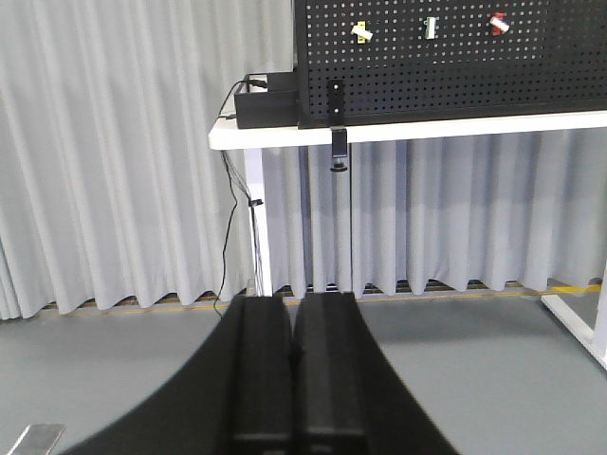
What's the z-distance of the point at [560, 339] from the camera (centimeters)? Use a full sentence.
The point at [560, 339] appears at a camera distance of 160.5 centimeters.
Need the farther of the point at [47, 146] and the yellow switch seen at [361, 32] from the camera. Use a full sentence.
In this photo, of the point at [47, 146] and the yellow switch seen at [361, 32], the more distant one is the point at [47, 146].
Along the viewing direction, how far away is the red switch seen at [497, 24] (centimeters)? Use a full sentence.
In this image, the depth of the red switch seen at [497, 24] is roughly 86.5 centimeters.
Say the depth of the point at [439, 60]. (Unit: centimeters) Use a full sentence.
From the lens, the point at [439, 60] is about 90.4 centimeters away.
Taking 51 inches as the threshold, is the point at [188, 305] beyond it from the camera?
Yep.
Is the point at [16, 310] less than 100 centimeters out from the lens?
Nope.
